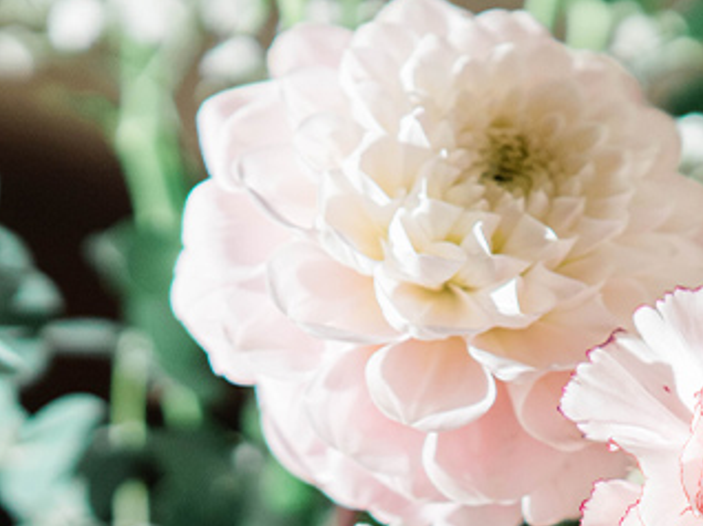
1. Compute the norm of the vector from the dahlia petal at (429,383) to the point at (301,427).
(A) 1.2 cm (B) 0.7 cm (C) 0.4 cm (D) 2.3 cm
D
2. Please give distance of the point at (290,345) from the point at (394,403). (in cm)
2.0 cm
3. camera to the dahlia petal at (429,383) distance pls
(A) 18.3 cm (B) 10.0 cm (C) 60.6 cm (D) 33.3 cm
D
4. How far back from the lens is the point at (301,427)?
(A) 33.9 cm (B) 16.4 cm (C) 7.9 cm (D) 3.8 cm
A
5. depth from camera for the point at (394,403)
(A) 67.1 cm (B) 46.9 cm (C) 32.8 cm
C
